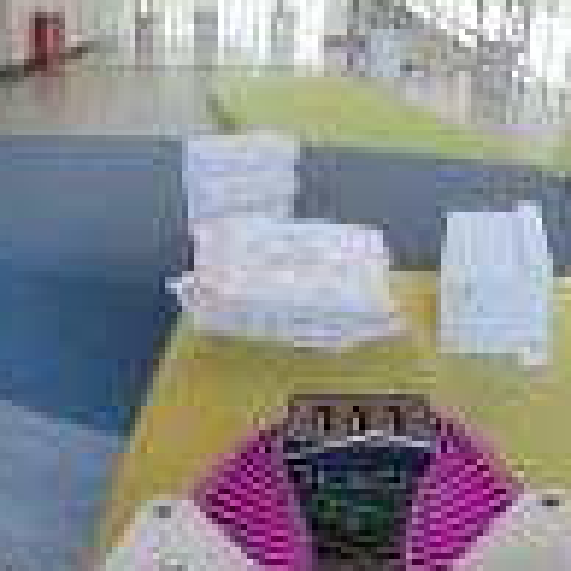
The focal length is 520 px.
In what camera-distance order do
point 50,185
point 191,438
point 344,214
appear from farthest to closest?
point 50,185, point 344,214, point 191,438

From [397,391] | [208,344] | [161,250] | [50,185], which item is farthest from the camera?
[50,185]

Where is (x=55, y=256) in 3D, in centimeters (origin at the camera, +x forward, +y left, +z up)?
(54.9, 26.4, 2.7)

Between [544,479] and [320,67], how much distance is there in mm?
4504

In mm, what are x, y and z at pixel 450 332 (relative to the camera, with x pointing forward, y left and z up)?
(329, -108, -33)

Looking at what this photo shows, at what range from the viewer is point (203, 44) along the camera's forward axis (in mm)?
5418

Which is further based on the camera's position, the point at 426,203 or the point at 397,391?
the point at 426,203

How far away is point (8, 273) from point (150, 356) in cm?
20.2

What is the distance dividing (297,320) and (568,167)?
31.45 inches

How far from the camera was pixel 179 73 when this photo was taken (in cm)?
400.8

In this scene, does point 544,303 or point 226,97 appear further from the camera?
point 226,97

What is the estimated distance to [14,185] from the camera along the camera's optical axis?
71.3 centimetres

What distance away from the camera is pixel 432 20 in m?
4.081

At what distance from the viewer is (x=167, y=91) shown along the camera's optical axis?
3.438m

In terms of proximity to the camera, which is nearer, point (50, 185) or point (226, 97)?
point (50, 185)

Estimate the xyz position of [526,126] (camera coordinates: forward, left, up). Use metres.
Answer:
(2.722, -1.432, 0.926)

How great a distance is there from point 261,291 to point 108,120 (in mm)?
2786

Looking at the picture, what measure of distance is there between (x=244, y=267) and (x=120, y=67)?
4748 millimetres

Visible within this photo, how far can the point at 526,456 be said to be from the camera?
0.258 meters

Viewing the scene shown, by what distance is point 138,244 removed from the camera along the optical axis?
566 mm

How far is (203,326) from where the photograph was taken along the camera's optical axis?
343 mm

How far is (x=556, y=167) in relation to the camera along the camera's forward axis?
2.859ft

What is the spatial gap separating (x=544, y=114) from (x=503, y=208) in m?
2.961
